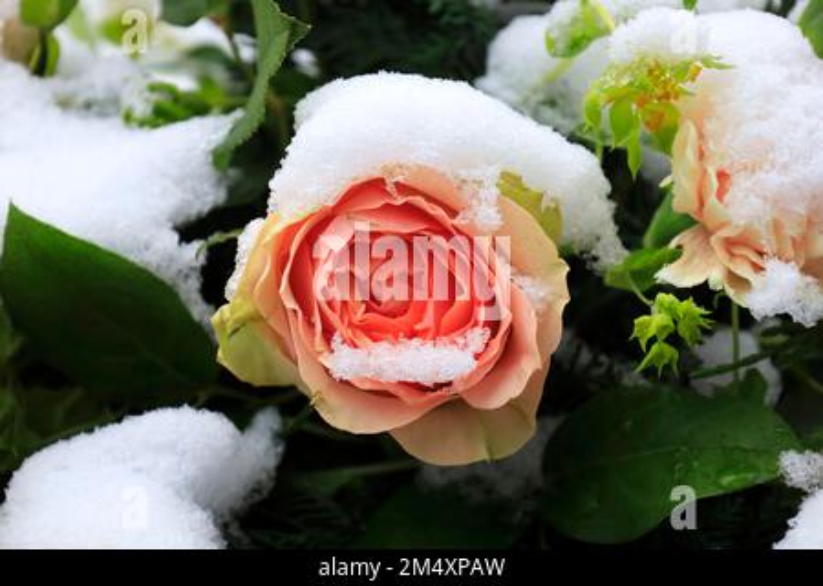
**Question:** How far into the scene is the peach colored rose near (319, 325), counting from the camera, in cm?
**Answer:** 41.7

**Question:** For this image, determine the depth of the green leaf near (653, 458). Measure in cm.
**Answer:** 45.8

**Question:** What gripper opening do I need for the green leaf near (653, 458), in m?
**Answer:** 0.033

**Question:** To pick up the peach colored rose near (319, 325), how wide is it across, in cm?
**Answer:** 7.3

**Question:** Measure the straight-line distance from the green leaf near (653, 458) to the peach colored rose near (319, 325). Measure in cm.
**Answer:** 9.7

